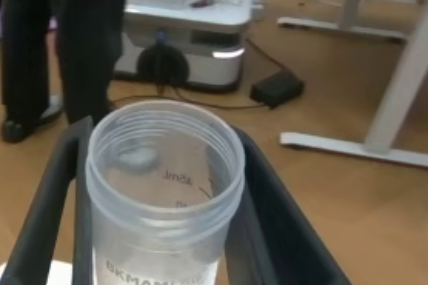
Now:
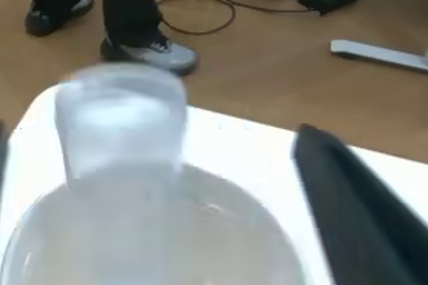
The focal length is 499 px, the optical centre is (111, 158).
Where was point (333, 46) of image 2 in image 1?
[282, 139]
